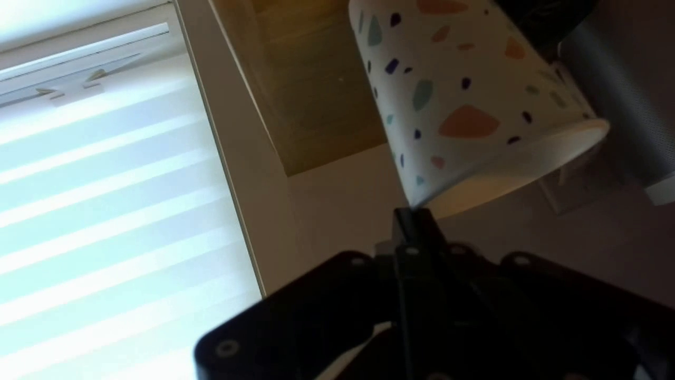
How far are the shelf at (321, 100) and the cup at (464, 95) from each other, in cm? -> 16.3
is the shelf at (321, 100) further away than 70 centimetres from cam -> no
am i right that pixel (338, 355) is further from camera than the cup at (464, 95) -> no
